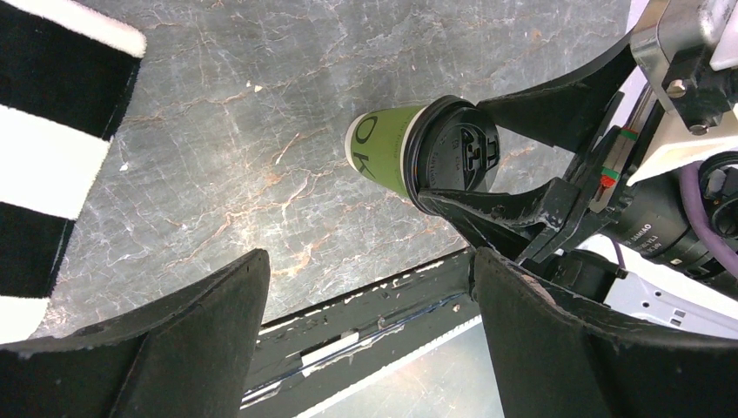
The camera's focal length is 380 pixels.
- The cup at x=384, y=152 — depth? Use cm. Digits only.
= 28.8
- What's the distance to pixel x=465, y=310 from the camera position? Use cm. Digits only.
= 53.1
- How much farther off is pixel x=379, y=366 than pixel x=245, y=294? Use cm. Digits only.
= 33.4
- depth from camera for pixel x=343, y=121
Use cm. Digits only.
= 34.7
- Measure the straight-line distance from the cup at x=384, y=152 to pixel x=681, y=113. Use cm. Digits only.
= 18.6
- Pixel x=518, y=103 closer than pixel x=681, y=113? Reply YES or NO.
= NO
